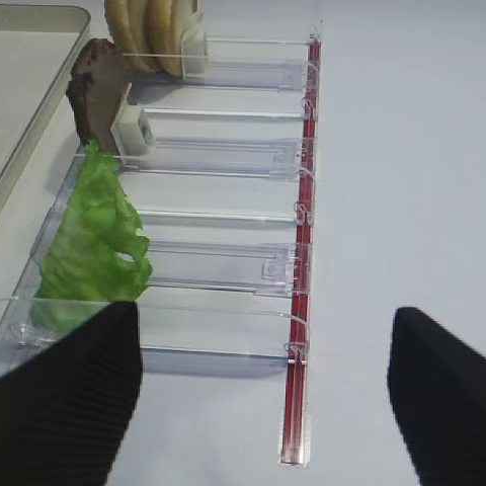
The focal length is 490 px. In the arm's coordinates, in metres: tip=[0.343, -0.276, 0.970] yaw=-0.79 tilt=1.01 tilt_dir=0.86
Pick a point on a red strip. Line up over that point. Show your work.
Red strip: at (296, 334)
Where the gripper would land: (304, 465)
Error right in the image ~ -0.002 m
Error up in the image ~ 0.070 m
Image right, in the arm's axes = (cos(yaw), sin(yaw)) = (cos(-0.79), sin(-0.79)) = (0.704, -0.710)
Image up, in the arm's axes = (-sin(yaw), cos(yaw)) = (0.710, 0.704)
Move = error right * image right + error up * image up = -0.002 * (0.704, -0.710) + 0.070 * (0.710, 0.704) = (0.048, 0.051) m
New position = tip + move = (0.343, -0.276) + (0.048, 0.051) = (0.391, -0.225) m
Length of the move = sqrt(0.048**2 + 0.051**2) = 0.070 m
Lined up to begin with (within 0.02 m)? 0.070 >= 0.02, so no
